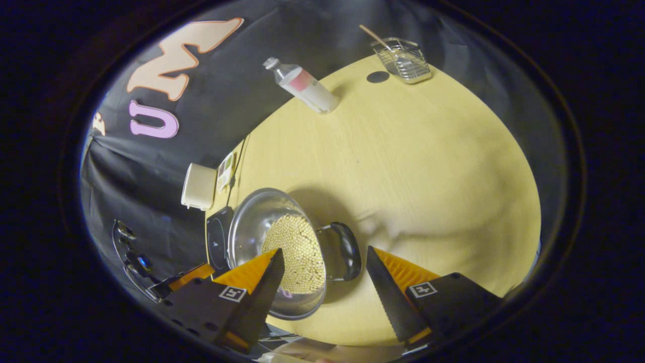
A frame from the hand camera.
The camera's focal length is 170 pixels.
1. distance from camera to the surface at <346, 115>?
31.3 centimeters
2. How far away does the surface at <329, 96> sit from the point where this was shot?
31.0 centimeters
3. So how far away from us is the surface at <268, 75> in this picture?
35.0 centimeters
4. So how much further back is the surface at <303, 201> than the surface at <420, 231>, then?
13.5 centimeters
5. The surface at <420, 231> from the surface at <346, 115>, distance?
28.3 centimeters
